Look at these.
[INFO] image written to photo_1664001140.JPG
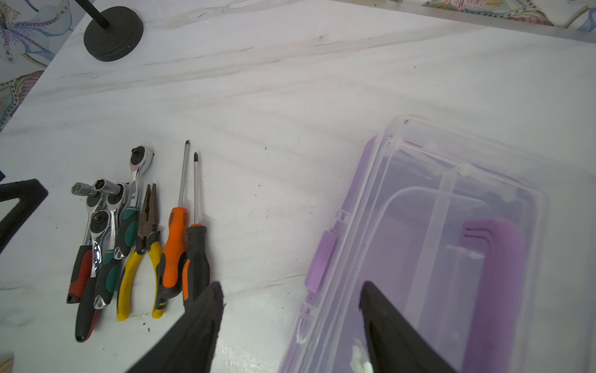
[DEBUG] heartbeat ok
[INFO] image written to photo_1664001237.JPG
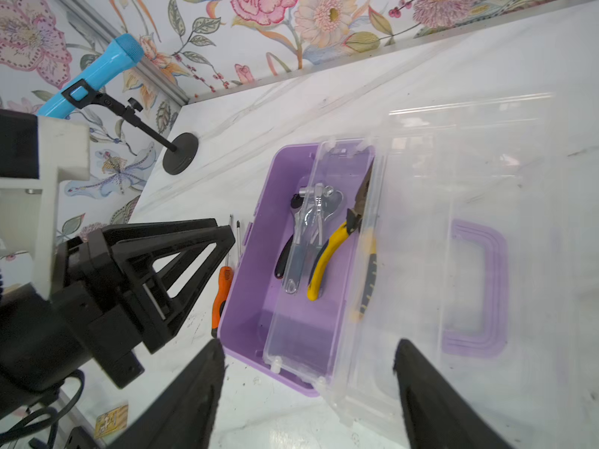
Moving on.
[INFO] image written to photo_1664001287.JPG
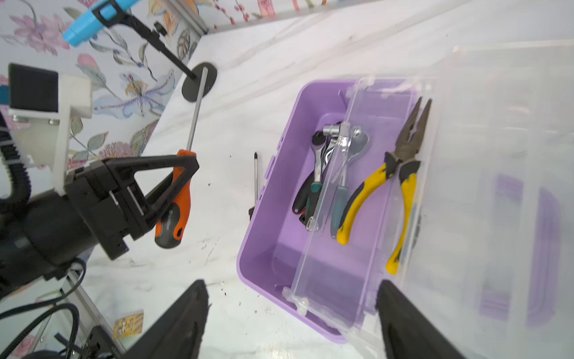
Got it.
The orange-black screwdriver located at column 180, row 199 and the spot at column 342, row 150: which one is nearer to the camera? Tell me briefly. Going with the orange-black screwdriver located at column 180, row 199.
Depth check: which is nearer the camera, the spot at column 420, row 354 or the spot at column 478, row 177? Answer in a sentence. The closer one is the spot at column 420, row 354.
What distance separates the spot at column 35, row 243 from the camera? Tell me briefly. Roughly 17.4 centimeters from the viewpoint.
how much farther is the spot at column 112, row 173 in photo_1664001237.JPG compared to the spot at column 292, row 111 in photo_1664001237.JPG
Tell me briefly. 17.9 centimeters, approximately.
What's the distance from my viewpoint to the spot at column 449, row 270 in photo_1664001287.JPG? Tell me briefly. Approximately 24.4 centimeters.
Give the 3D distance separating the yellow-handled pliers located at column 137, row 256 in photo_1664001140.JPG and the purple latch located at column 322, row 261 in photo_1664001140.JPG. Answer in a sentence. It's about 25.1 centimeters.
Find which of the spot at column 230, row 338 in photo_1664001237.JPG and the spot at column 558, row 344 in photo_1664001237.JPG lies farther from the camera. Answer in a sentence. The spot at column 230, row 338 in photo_1664001237.JPG sits farther back.
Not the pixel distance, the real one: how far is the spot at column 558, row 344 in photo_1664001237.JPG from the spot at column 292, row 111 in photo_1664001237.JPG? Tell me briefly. Estimated: 48.9 centimeters.
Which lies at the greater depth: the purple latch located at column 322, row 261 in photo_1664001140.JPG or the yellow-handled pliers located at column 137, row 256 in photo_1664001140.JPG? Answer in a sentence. That's the yellow-handled pliers.
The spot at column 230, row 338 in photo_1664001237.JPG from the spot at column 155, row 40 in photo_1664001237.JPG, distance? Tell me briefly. Somewhere around 69.6 centimeters.
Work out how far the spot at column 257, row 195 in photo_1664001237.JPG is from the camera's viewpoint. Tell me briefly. 47.0 centimeters or so.
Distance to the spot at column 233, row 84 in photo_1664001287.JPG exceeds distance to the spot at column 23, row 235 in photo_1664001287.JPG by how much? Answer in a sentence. It's 36.5 centimeters farther away.
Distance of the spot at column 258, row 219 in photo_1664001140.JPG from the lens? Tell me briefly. About 28.0 centimeters.
